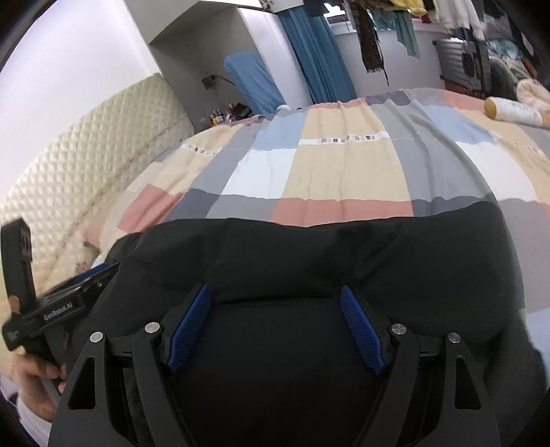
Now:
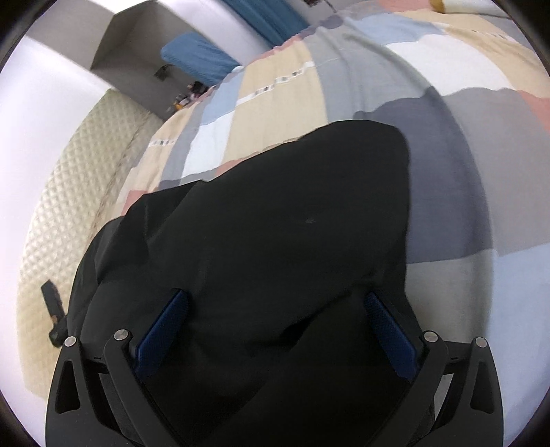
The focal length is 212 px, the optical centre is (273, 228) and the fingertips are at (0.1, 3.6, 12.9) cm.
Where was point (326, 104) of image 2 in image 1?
[406, 180]
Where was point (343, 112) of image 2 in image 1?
[422, 192]
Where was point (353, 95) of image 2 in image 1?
[432, 180]
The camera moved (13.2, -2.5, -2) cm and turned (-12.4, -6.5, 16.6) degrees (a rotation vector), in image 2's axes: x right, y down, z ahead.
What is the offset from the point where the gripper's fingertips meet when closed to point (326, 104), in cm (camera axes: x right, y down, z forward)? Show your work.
Same point in image 1: (406, 180)
Lens distortion: too large to triangulate
Estimated depth ≈ 25.8 cm
Right of the camera ≈ 7.6 cm
Down from the camera ≈ -17.8 cm
Offset = (right, down, depth) − fingertips = (7.6, -17.8, 25.8) − (0.1, 3.6, 12.9) = (7.5, -21.4, 12.9) cm
Is that point where the fingertips would close? no
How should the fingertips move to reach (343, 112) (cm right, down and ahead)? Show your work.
Same point in image 1: (422, 192)
Lens distortion: too large to triangulate
Estimated depth ≈ 23.1 cm
Right of the camera ≈ 9.0 cm
Down from the camera ≈ -14.9 cm
Offset = (right, down, depth) − fingertips = (9.0, -14.9, 23.1) − (0.1, 3.6, 12.9) = (8.9, -18.5, 10.2) cm
Is that point where the fingertips would close? no
